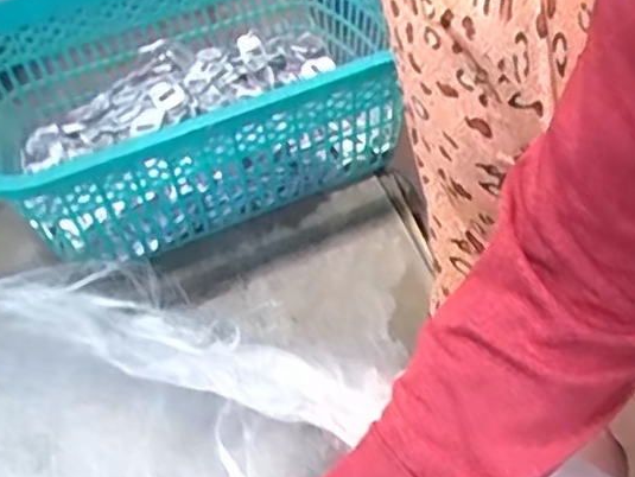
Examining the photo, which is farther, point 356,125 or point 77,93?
point 77,93

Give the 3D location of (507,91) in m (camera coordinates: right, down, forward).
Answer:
(0.095, -0.073, 0.379)

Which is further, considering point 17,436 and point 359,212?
point 359,212

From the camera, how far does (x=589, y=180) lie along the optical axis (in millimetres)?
288

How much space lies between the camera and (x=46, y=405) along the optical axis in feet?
2.094

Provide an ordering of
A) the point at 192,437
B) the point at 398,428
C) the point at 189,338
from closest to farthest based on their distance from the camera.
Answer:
the point at 398,428 < the point at 189,338 < the point at 192,437

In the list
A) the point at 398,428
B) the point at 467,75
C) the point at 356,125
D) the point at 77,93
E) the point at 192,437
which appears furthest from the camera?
the point at 77,93

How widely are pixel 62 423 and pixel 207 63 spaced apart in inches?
17.30

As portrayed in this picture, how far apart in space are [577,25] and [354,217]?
0.429 metres

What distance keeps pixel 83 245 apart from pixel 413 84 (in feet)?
1.316

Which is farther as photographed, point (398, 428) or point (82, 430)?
point (82, 430)

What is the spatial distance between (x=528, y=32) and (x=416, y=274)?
378 millimetres

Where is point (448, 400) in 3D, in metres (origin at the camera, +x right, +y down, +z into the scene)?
(0.059, 0.073, 0.339)

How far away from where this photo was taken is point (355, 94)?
706mm

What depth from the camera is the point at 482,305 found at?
1.104ft

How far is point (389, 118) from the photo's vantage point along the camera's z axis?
30.52 inches

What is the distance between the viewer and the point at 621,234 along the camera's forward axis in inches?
11.36

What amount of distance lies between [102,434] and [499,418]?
0.395 metres

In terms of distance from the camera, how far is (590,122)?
28.0cm

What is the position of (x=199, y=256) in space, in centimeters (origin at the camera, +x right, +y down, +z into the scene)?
(-11.4, 1.8, 75.9)

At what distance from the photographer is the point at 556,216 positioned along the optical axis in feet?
1.015

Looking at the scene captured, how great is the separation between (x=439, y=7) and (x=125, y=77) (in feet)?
1.927

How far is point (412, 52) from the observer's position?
404 millimetres
